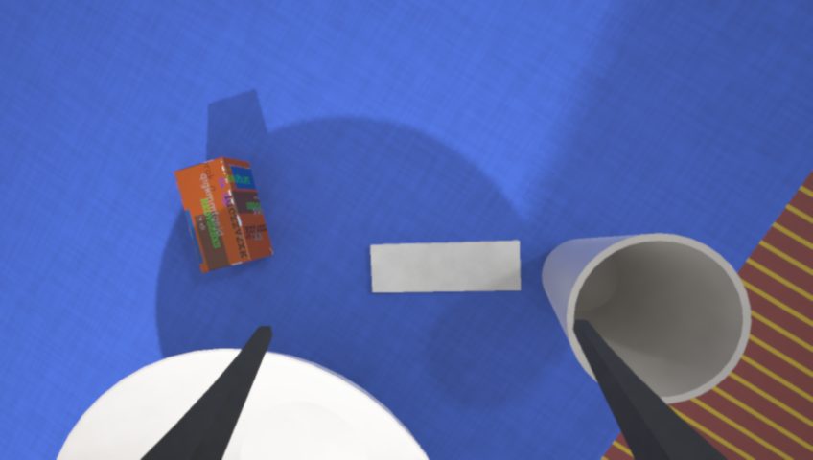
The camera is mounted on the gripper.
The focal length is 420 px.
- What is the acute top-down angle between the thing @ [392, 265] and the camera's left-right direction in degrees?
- 2 degrees
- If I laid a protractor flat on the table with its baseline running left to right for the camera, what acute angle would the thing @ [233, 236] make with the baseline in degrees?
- 75 degrees
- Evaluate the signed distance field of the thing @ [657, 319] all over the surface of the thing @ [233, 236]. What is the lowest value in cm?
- 18.6 centimetres
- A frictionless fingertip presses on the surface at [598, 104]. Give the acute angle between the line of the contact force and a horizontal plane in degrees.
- 90 degrees
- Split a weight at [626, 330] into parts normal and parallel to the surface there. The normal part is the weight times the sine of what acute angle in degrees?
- 6 degrees
